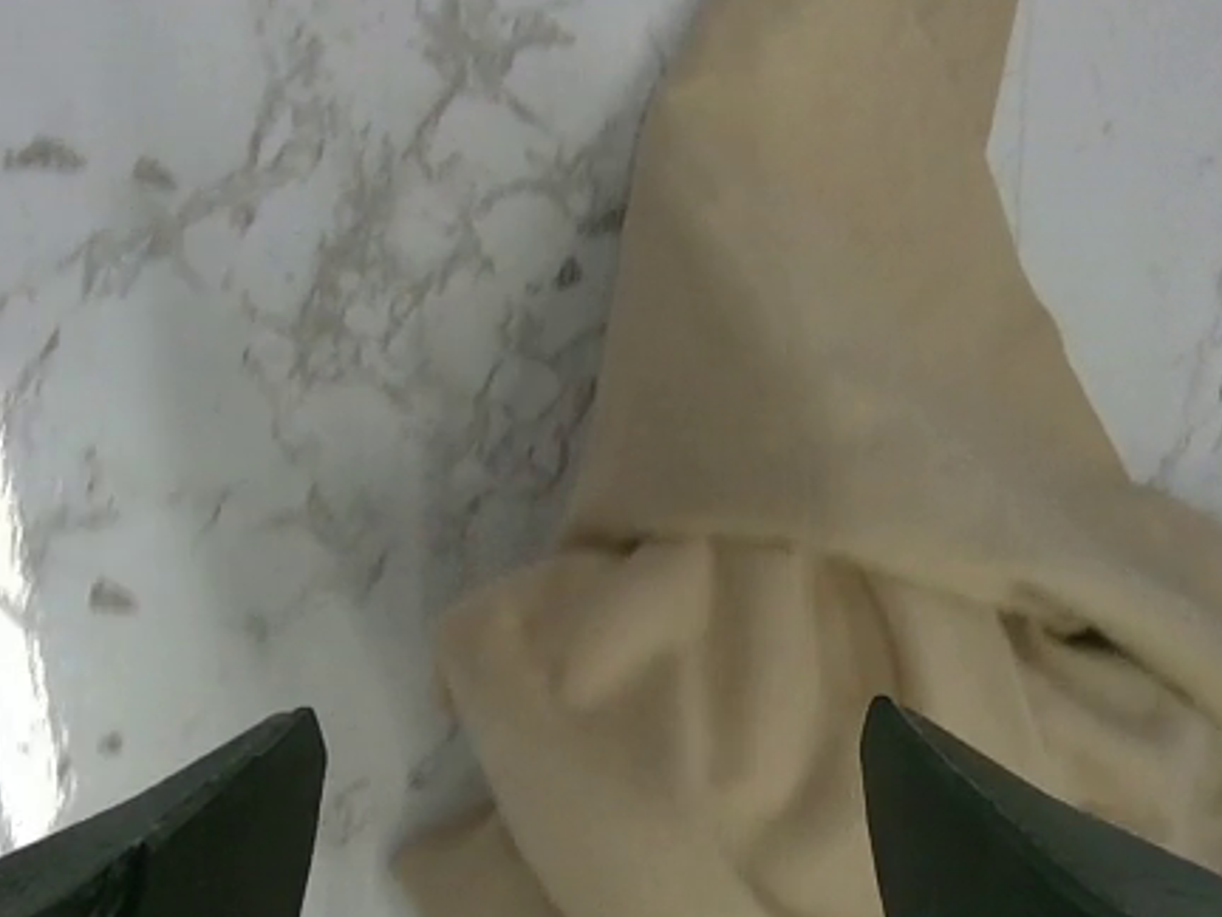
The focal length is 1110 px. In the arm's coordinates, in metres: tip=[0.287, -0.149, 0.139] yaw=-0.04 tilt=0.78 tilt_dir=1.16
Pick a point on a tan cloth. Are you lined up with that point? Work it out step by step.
Tan cloth: at (855, 493)
Where the gripper would land if lowered vertically: (465, 636)
Offset right in the image ≈ 0.076 m
Offset up in the image ≈ 0.027 m
Image right, in the arm's axes = (cos(yaw), sin(yaw)) = (cos(-0.04), sin(-0.04)) = (0.999, -0.040)
Image up, in the arm's axes = (-sin(yaw), cos(yaw)) = (0.040, 0.999)
Move = offset right * image right + offset up * image up = 0.076 * (0.999, -0.040) + 0.027 * (0.040, 0.999) = (0.077, 0.024) m
New position = tip + move = (0.287, -0.149) + (0.077, 0.024) = (0.364, -0.125) m
Length of the move = sqrt(0.077^2 + 0.024^2) = 0.081 m
Lined up (within 0.02 m)? 0.081 >= 0.02, so no
